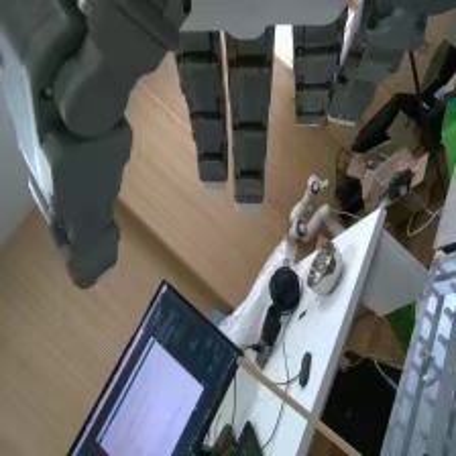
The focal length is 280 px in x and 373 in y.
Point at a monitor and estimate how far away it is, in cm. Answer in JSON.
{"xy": [153, 381], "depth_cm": 87.4}
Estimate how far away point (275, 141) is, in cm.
312.2
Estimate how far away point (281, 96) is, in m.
3.30
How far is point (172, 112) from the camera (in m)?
2.94
